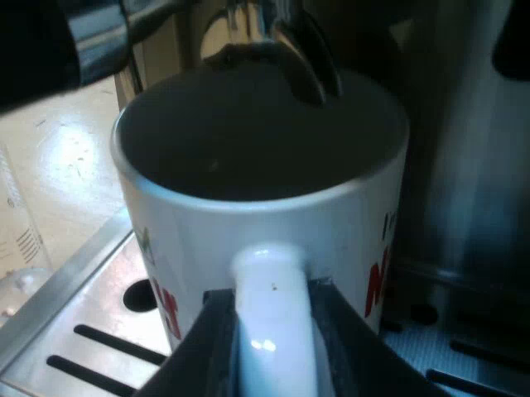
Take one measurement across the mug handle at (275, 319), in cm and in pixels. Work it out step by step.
Real size ≈ 1.5 cm
Edge pixels: (238, 322), (311, 318)
Apparent size = √((311 - 238)² + (322 - 318)²) = 73 px
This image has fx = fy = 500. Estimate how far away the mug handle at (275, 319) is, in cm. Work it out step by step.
Distance from the camera = focal length × real size / apparent size = 500 × 1.5 / 73 = 10.3 cm
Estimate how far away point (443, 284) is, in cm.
21.5
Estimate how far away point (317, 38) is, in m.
0.134
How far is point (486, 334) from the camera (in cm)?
19.7
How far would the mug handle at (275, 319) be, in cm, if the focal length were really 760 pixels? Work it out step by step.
Distance from the camera = focal length × real size / apparent size = 760 × 1.5 / 73 = 15.6 cm
